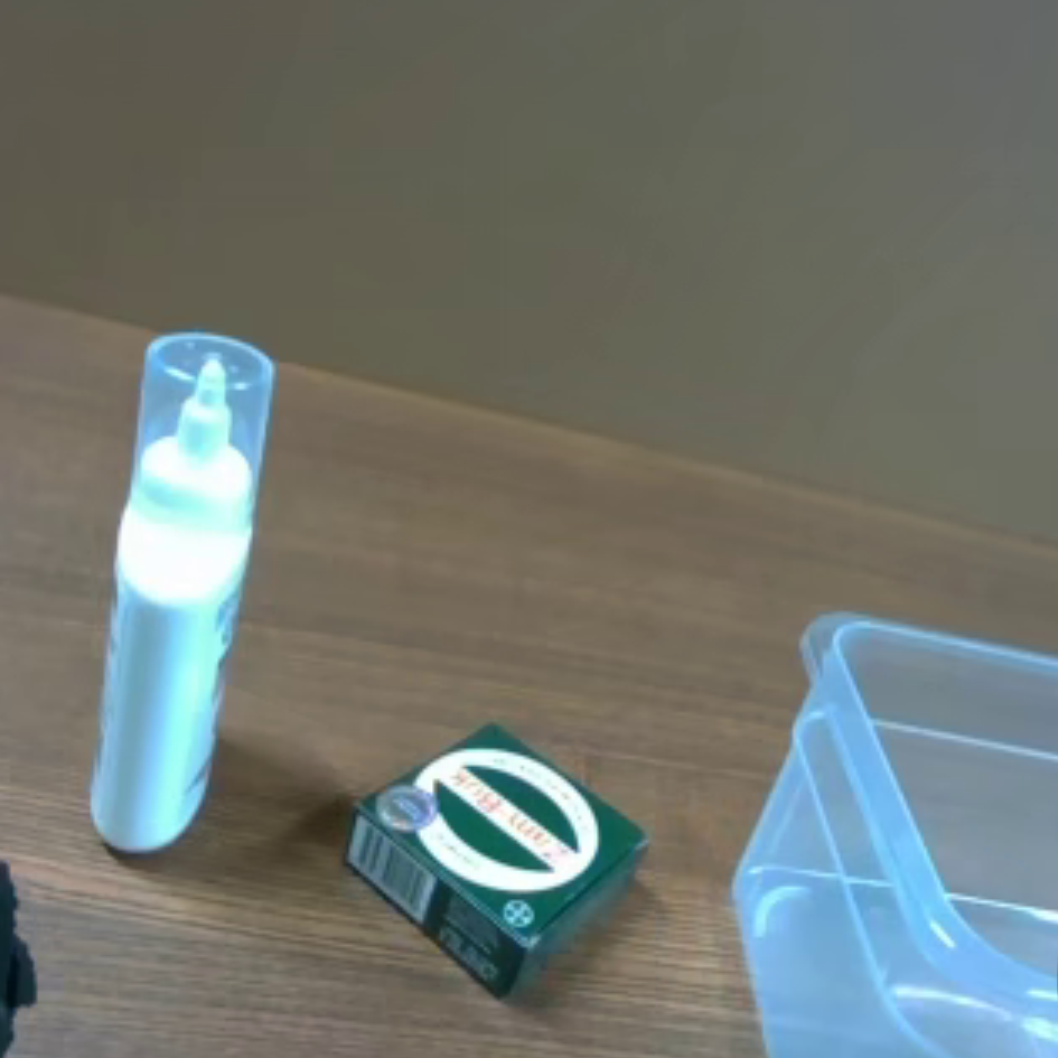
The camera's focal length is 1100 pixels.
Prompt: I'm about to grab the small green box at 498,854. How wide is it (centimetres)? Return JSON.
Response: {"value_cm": 6.6}

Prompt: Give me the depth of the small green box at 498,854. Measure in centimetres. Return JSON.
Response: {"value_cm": 30.1}

